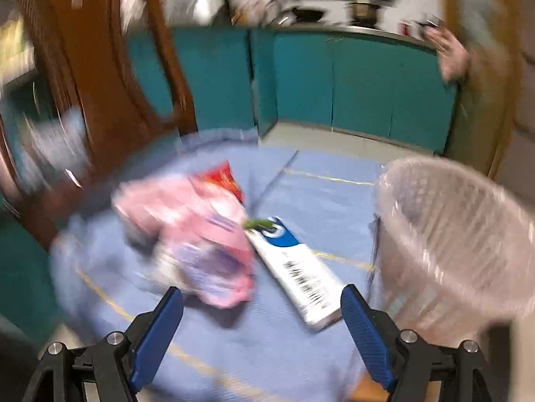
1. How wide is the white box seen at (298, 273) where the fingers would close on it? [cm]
4.4 cm
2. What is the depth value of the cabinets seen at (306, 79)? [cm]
139.5 cm
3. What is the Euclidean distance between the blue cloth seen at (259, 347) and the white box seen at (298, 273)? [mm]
73 mm
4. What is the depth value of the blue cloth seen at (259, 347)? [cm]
18.0 cm
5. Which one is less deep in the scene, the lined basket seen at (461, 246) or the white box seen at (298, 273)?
the white box
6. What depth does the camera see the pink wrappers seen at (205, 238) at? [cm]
19.8 cm
